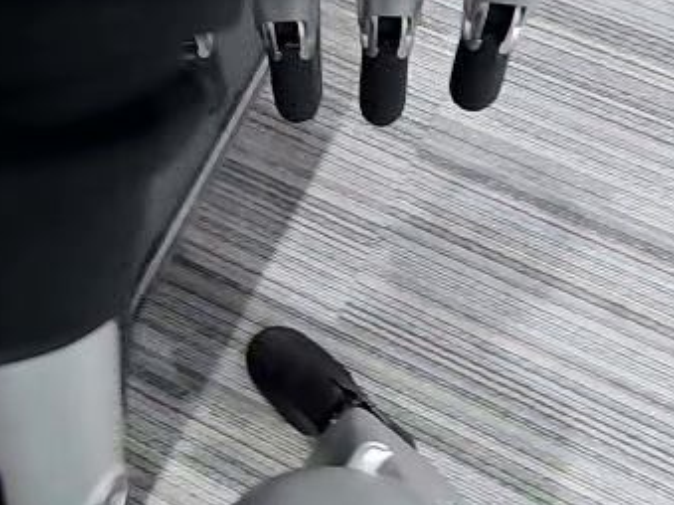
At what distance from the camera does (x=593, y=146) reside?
602mm

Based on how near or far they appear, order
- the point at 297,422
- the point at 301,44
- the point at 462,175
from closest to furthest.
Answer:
the point at 301,44 < the point at 297,422 < the point at 462,175

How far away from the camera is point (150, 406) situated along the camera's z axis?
1.873ft

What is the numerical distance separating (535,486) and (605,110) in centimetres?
35.8

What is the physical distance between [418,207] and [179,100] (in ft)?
1.764

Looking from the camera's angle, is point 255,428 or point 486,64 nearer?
point 486,64

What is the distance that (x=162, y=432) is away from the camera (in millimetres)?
564

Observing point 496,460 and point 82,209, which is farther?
point 496,460

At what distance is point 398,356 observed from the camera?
0.563 m

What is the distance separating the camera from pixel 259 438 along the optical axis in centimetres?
55.6

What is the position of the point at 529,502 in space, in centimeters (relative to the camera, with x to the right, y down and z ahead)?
(16.2, 21.0, 52.4)

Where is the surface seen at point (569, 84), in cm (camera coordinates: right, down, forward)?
(23.0, -16.6, 62.3)

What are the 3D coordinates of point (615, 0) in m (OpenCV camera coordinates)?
(0.283, -0.256, 0.643)

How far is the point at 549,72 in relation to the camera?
2.060 ft

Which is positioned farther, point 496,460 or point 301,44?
point 496,460

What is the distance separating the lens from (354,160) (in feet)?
2.033

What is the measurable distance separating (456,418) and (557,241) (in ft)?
0.616

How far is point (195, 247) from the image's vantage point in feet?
1.977

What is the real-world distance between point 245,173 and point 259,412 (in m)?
0.230

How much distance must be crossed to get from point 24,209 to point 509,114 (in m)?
0.610

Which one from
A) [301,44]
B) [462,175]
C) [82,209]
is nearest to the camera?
[82,209]

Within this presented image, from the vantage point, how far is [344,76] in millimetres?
642

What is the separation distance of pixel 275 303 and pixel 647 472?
0.352m
